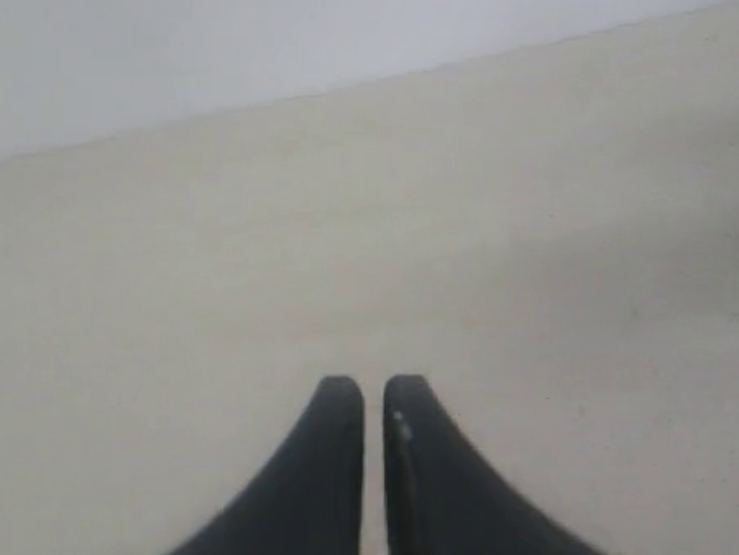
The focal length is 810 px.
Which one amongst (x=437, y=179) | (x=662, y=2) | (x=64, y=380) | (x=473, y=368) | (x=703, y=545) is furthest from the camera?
(x=662, y=2)

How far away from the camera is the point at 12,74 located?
665 millimetres

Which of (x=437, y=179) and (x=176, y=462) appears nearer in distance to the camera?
(x=176, y=462)

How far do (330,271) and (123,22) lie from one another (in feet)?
1.023

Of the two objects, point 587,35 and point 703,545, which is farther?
point 587,35

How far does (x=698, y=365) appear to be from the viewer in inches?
13.77

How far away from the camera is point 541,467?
331mm

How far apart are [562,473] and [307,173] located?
30.0 cm

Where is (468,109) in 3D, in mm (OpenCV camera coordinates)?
(71, -121, 576)

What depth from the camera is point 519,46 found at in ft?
2.109

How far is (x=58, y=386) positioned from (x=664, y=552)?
0.311 metres

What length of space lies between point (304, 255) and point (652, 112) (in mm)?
242

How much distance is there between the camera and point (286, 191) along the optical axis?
21.51 inches

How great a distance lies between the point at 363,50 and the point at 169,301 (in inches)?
11.15

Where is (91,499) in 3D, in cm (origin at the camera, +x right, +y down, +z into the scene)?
(-12.6, 10.0, 37.3)

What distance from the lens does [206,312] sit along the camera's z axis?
462 mm

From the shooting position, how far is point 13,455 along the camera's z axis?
406 mm

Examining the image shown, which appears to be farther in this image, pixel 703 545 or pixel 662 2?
pixel 662 2

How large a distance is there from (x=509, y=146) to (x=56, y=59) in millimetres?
381

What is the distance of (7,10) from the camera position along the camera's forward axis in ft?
2.067

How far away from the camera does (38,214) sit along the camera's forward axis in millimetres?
601

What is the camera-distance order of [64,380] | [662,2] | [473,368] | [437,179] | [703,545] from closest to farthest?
[703,545]
[473,368]
[64,380]
[437,179]
[662,2]

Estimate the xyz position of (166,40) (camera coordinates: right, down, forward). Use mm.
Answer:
(-162, -190, 644)
